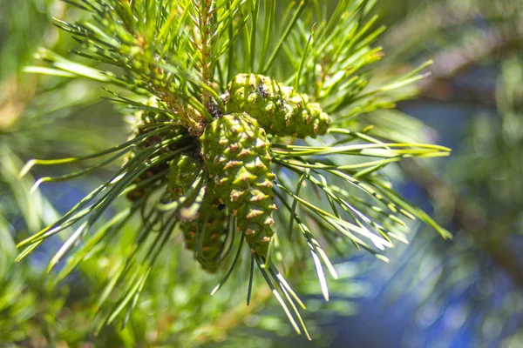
the large green pine cone @ 241,174 end-to-end length:
42 millimeters
